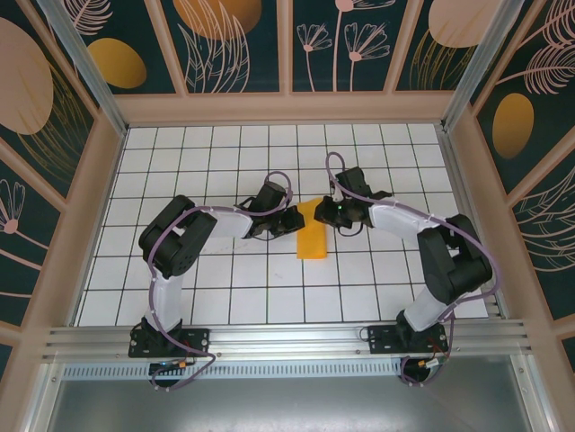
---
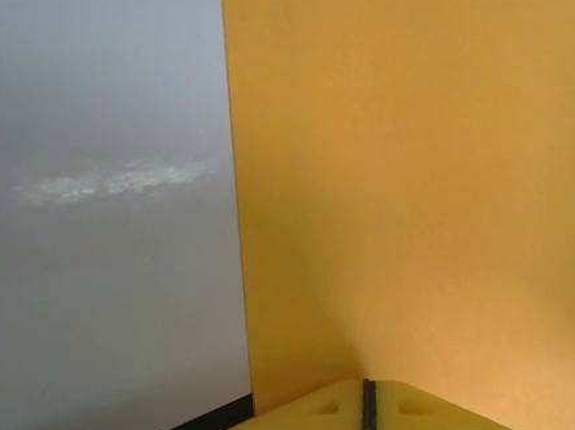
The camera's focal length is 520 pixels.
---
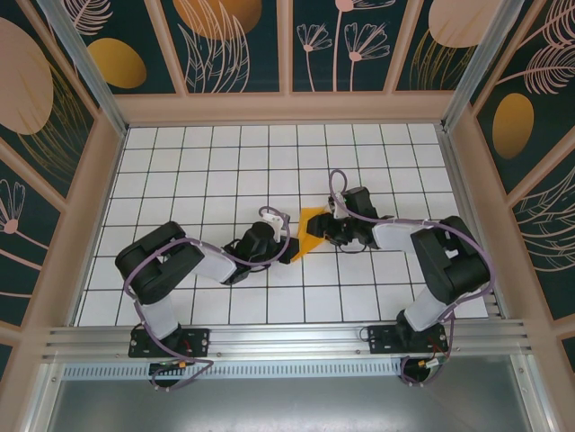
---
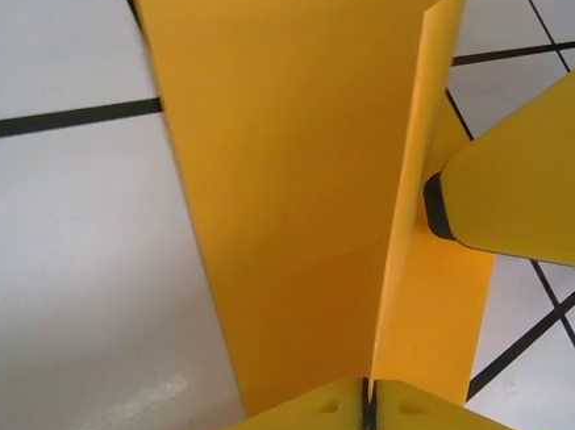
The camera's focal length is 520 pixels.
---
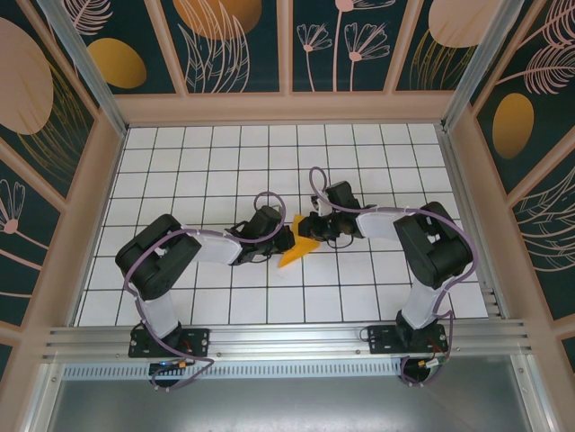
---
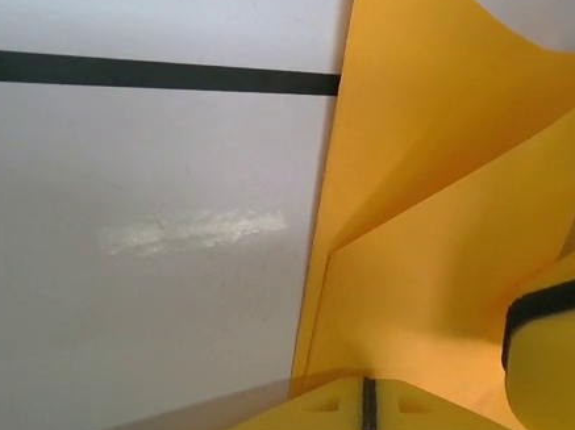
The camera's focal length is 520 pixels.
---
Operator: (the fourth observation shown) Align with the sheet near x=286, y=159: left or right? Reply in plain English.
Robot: Left for the sheet near x=286, y=159.
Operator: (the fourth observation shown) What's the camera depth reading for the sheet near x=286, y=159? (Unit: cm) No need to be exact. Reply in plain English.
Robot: I'd say 14 cm.
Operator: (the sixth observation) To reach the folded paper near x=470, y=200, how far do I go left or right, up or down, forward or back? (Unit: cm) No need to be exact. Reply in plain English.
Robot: Move 2 cm right, 3 cm up and 2 cm forward.
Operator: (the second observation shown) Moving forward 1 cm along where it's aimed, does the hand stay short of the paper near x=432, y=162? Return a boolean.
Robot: True
